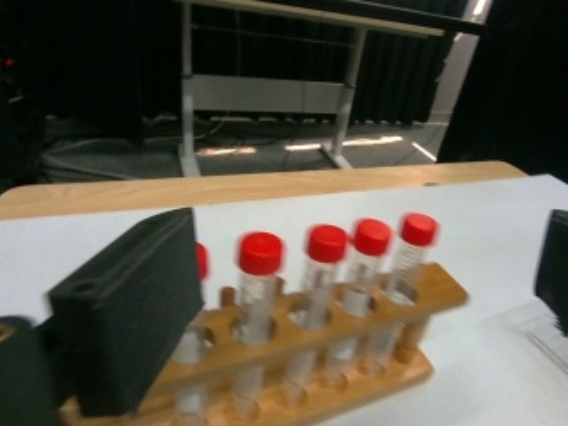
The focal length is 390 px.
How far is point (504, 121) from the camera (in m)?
1.49
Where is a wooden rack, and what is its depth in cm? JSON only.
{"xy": [231, 357], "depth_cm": 17.5}
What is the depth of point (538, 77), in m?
1.33
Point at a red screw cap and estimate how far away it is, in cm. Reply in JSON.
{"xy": [419, 226], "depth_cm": 21.0}
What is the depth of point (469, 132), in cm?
163.0
